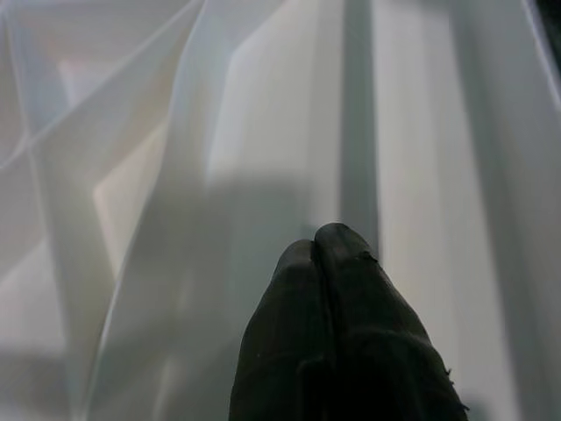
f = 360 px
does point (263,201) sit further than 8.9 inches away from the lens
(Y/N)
N
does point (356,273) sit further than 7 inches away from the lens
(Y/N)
N
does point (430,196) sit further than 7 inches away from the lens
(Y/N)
N
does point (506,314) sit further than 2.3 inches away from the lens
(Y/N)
Y
